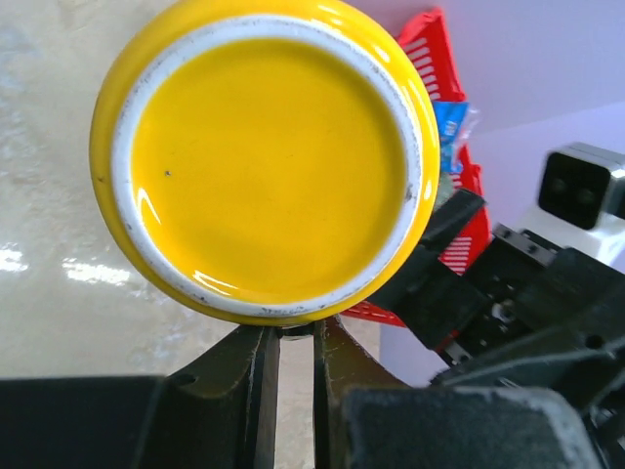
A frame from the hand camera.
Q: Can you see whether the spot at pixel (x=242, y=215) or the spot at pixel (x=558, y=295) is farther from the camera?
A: spot at pixel (x=558, y=295)
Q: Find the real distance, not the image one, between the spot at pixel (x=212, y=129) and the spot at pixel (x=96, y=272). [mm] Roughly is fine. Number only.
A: 348
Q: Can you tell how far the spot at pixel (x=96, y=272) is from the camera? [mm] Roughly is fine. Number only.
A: 365
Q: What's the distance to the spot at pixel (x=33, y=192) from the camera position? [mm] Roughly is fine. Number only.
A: 327
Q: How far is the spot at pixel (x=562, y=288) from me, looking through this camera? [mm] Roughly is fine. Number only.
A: 204
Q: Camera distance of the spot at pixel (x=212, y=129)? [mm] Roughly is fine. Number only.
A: 81
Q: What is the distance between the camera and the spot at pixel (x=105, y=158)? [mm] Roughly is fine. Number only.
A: 82
